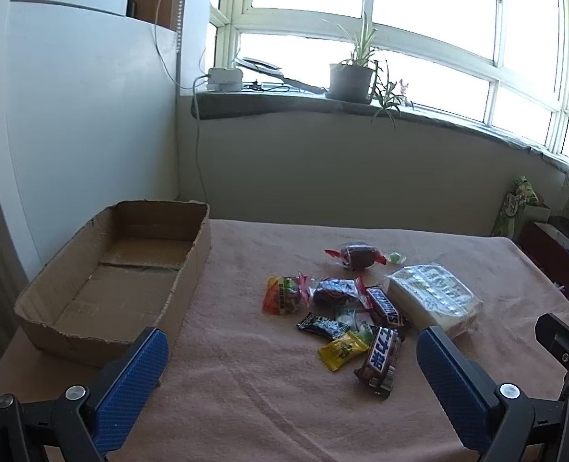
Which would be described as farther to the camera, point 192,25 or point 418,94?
point 418,94

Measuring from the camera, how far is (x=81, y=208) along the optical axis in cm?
40.1

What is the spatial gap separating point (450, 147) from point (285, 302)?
820mm

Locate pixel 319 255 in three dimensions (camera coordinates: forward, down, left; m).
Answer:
(0.423, 0.035, -0.050)

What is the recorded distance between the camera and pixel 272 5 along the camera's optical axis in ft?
4.03

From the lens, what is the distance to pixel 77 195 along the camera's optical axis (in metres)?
0.39

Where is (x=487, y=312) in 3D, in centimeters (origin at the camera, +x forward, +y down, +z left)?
(31.8, 10.8, -27.3)

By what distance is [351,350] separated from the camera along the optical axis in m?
0.26

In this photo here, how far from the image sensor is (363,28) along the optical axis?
2.296ft

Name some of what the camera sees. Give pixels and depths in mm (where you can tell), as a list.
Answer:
- window (394, 10)
- table (279, 428): 196 mm

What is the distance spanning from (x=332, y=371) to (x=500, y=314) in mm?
258

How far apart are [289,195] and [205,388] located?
2.360 ft

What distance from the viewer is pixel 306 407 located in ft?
0.70

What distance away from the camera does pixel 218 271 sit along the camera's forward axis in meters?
0.38

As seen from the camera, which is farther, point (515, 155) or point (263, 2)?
point (263, 2)

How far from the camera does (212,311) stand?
0.31 metres

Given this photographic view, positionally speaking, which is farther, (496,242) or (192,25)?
(192,25)

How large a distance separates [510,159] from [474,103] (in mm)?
894
